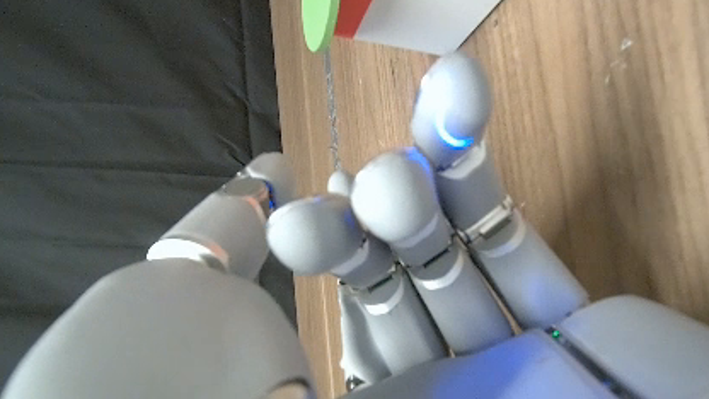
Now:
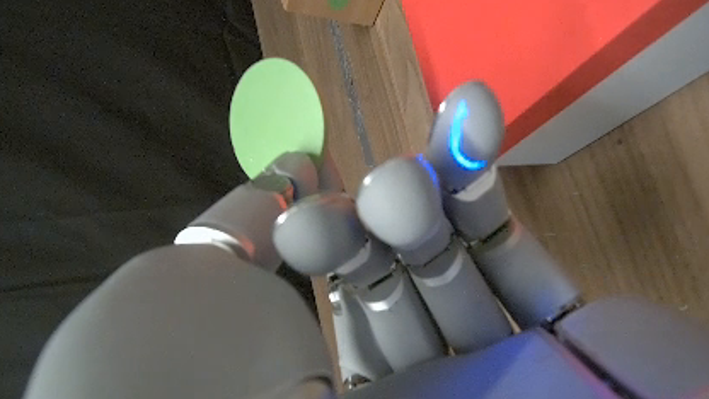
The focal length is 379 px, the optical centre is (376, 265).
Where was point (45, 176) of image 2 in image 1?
[33, 56]
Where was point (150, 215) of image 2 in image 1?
[134, 111]
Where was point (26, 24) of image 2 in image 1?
out of view
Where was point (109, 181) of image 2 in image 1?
[96, 70]
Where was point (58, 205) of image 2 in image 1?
[44, 87]
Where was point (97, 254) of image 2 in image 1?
[79, 141]
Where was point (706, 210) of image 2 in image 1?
[555, 98]
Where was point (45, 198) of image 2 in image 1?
[31, 78]
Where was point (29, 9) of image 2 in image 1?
out of view
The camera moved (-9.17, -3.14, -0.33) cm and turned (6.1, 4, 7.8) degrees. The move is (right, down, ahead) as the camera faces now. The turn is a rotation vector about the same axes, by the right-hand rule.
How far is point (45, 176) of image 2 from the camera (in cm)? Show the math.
In image 1: (33, 56)
Lens distortion: small, but non-square pixels can throw off triangulation
Depth ~ 52.9 cm
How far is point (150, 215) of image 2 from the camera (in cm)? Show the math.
In image 1: (134, 111)
Lens distortion: small, but non-square pixels can throw off triangulation
Depth ~ 57.2 cm
